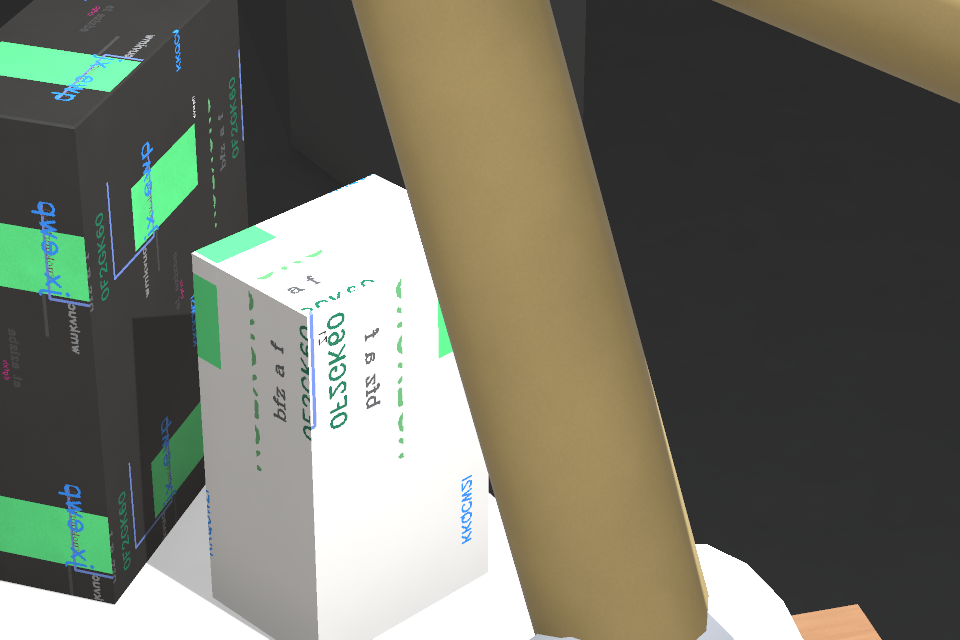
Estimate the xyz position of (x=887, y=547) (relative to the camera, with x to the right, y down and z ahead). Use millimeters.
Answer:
(326, 182, 2072)

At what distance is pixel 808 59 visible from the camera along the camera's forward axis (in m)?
2.873

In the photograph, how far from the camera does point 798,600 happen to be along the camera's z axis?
201.1 cm

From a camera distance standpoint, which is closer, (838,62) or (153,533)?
(153,533)

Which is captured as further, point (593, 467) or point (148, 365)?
point (148, 365)

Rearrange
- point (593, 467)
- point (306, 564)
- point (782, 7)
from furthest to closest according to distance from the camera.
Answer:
1. point (306, 564)
2. point (593, 467)
3. point (782, 7)

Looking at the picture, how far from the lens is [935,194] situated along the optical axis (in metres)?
2.597

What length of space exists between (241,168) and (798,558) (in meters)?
1.093

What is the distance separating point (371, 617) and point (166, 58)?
0.224 m

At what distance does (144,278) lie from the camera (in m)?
0.979

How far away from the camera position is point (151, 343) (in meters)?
0.996

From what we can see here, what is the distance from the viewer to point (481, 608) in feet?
3.293

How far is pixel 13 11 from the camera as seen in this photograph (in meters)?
2.979

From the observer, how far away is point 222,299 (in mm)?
926

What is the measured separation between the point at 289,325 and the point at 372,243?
0.173 feet

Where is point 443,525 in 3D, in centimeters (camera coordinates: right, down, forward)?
(-1.4, 7.9, 99.1)

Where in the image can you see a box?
(334, 422)

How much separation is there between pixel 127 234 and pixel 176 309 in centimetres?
6.4
